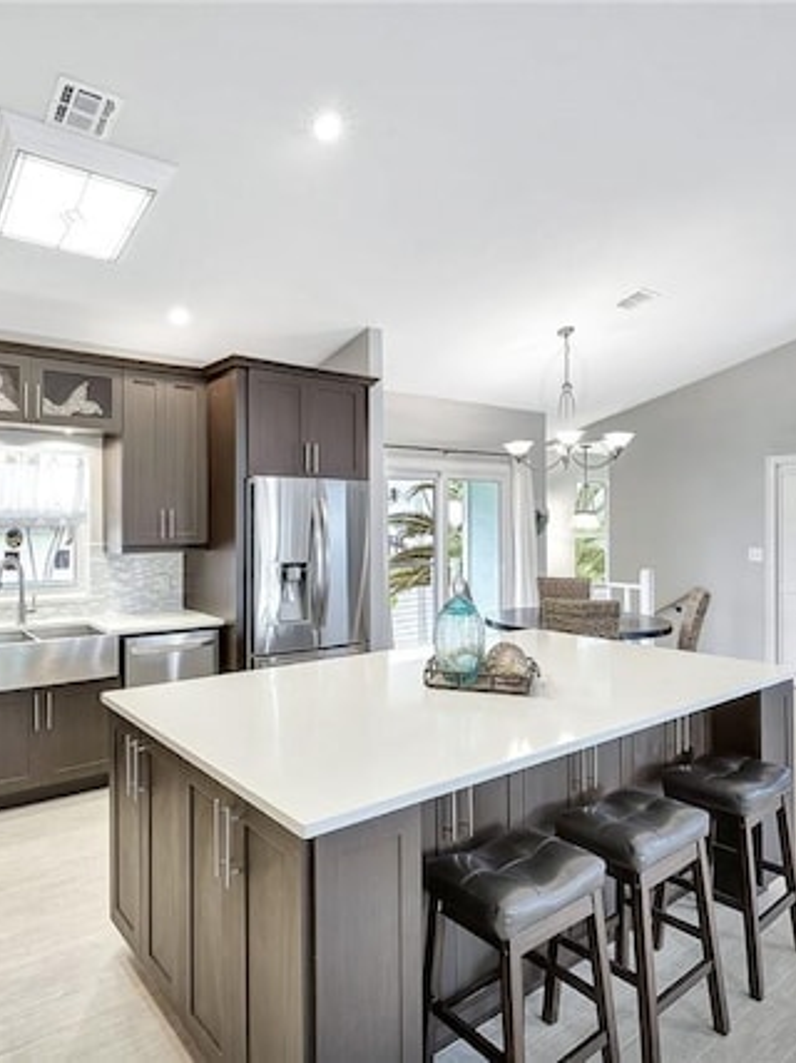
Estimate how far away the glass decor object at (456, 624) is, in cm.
230.5
